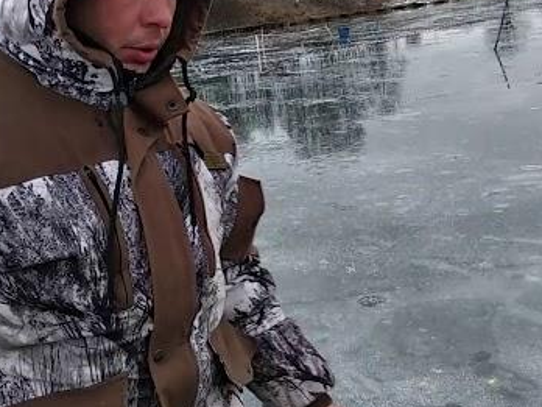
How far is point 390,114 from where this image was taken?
10.0m

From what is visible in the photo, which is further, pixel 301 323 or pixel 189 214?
pixel 301 323

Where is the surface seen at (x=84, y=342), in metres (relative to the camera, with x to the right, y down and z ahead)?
(-0.34, 0.26, 1.22)

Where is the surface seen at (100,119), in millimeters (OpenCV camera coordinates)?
(-335, -165, 1266)

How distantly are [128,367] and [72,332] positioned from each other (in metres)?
0.14

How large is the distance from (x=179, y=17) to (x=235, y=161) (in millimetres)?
386

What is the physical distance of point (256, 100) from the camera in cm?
1261

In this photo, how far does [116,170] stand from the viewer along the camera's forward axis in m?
1.24

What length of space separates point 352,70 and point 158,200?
50.4 ft

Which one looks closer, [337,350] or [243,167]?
[337,350]

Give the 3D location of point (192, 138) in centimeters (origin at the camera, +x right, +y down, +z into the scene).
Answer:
(-18, -15, 147)

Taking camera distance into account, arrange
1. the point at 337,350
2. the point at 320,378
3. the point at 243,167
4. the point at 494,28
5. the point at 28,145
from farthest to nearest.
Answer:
the point at 494,28, the point at 243,167, the point at 337,350, the point at 320,378, the point at 28,145

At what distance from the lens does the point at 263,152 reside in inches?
335

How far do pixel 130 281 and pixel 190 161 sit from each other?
12.2 inches

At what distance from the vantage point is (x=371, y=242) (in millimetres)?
5255

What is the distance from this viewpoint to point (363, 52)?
20.4 m

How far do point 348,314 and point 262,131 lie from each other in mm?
5917

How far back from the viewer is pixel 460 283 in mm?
4432

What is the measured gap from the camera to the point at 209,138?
1541 millimetres

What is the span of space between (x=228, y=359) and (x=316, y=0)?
52420 millimetres

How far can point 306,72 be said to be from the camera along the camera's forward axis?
16.7m

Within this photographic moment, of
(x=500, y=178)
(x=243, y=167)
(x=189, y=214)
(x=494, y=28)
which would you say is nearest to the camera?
(x=189, y=214)
